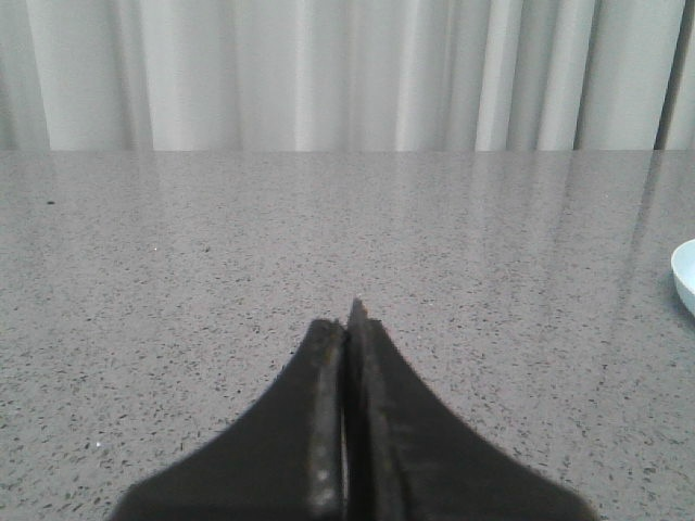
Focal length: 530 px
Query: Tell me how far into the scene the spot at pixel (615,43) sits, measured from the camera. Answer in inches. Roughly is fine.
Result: approx. 27 inches
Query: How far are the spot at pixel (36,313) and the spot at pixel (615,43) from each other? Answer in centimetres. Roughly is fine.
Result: approx. 71 centimetres
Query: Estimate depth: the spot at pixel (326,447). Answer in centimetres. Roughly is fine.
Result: approx. 7 centimetres
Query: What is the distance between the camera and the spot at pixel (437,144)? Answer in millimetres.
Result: approx. 714 millimetres
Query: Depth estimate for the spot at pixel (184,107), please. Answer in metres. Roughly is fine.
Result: approx. 0.66 metres
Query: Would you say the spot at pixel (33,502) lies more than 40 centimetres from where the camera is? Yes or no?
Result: no
